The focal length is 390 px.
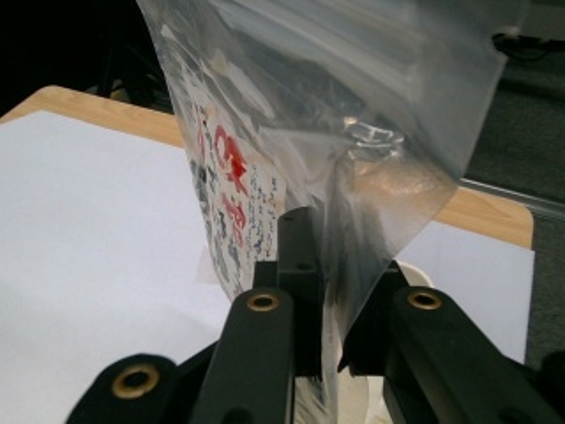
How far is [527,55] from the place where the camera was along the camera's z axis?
5.681ft

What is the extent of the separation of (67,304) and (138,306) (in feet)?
0.248

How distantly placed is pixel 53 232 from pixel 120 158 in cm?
13.1

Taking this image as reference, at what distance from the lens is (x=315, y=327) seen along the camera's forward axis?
0.258 ft

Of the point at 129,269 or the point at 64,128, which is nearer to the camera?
the point at 129,269

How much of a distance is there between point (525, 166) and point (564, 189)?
0.461 feet

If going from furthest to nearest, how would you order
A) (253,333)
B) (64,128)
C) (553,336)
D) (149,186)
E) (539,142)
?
(539,142), (553,336), (64,128), (149,186), (253,333)

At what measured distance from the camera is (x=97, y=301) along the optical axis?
1.290ft

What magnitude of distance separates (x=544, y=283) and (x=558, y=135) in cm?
66.6

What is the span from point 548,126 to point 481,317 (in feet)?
4.715

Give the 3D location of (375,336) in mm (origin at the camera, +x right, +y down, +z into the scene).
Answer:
(19, 26, 79)

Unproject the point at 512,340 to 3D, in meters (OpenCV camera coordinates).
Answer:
(0.203, 0.113, 0.333)

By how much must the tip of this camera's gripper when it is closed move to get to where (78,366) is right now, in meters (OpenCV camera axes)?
(-0.197, 0.135, 0.240)

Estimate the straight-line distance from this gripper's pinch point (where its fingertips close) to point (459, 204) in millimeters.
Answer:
384

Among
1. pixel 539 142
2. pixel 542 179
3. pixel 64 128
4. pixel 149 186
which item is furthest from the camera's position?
pixel 539 142

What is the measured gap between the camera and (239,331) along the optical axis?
2.49 inches

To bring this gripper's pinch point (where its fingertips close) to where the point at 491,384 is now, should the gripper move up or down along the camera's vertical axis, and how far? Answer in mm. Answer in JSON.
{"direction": "down", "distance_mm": 17}

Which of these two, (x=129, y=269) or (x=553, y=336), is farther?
(x=553, y=336)

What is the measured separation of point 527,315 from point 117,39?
1.590 m

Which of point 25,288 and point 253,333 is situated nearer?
point 253,333

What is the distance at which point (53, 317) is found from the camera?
15.21 inches

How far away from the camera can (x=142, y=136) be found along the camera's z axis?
55.2 cm

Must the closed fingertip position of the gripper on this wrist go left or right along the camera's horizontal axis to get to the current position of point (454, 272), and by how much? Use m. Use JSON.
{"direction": "right", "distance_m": 0.160}

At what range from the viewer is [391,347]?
7.2cm

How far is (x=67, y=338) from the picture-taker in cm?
37.1

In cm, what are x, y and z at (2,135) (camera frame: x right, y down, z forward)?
(-42.0, -11.5, 57.9)

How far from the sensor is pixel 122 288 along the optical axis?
15.73 inches
